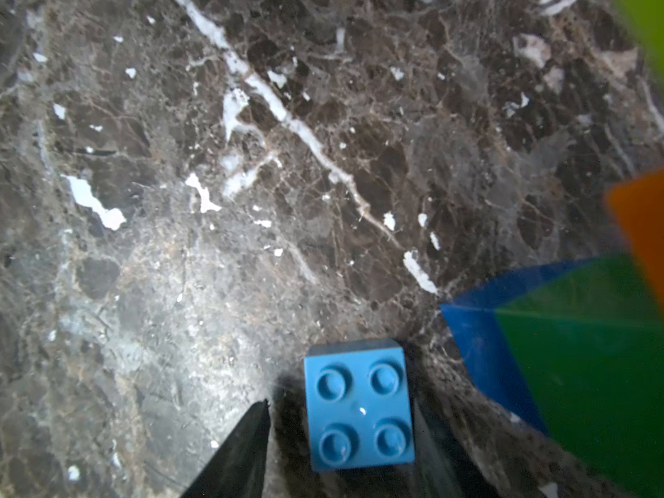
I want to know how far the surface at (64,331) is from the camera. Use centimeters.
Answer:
About 11.0 centimeters
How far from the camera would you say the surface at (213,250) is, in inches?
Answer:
About 4.4 inches
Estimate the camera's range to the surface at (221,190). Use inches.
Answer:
About 4.6 inches
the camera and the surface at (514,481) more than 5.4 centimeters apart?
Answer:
Yes
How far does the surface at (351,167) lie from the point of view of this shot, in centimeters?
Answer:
About 11.6 centimeters
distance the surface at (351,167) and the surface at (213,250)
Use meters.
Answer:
About 0.064 meters
